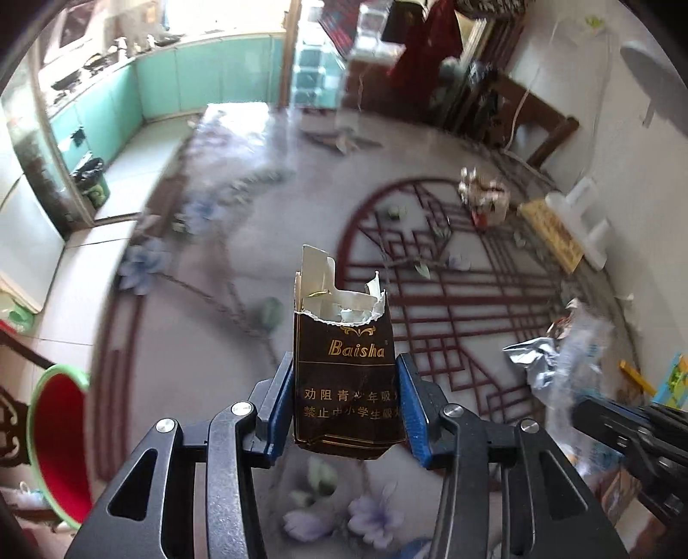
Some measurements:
whats closer to the camera the spot at pixel 327,468 or the spot at pixel 531,329
spot at pixel 327,468
The spot at pixel 383,239 or the spot at pixel 365,427, farther from camera?
spot at pixel 383,239
Given 5.7 inches, is the spot at pixel 154,195 nearer the camera than that? Return a boolean.
False
Between the spot at pixel 383,239 and the spot at pixel 327,468, how far is it (inches)? A rough figure will do.
9
Tell me the distance between the camera and the spot at pixel 271,197. I need it in inches. A rough figure will do.
11
